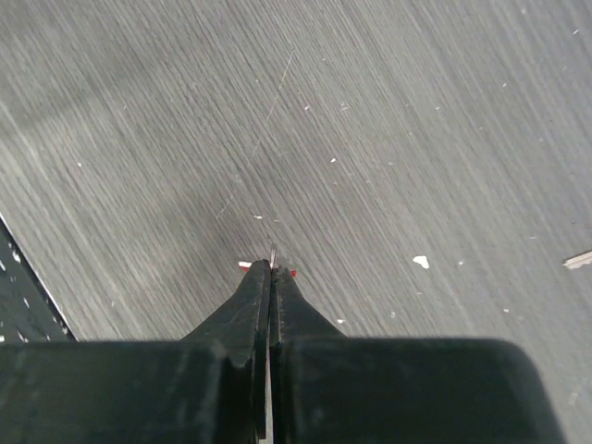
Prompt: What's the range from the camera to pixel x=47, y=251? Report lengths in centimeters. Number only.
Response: 20.1

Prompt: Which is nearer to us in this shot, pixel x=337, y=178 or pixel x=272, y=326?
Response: pixel x=272, y=326

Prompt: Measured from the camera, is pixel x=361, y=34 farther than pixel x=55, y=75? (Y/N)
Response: Y.

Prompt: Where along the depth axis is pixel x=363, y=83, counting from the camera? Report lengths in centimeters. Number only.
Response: 24.7

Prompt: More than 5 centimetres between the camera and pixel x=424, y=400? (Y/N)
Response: N.

